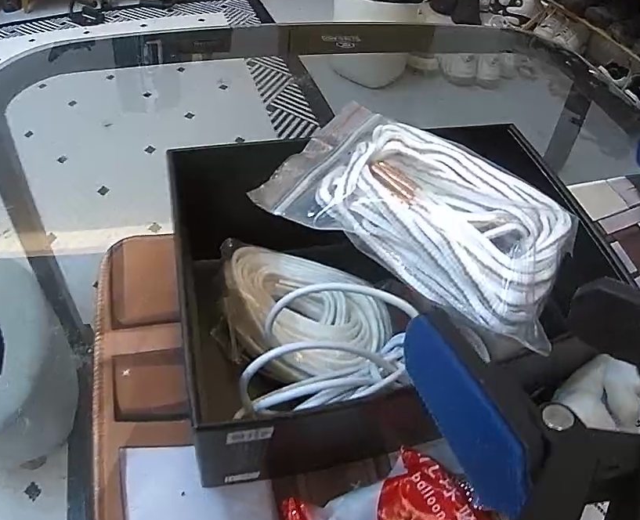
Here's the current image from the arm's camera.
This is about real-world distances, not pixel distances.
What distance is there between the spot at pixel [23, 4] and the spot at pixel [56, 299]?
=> About 179.4 cm
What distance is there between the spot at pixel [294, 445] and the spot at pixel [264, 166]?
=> About 11.5 cm
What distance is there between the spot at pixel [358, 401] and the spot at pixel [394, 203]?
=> About 7.5 cm
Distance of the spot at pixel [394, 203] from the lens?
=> About 17.3 cm
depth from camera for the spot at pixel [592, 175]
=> About 34.5 cm
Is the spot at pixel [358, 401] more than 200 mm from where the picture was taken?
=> No
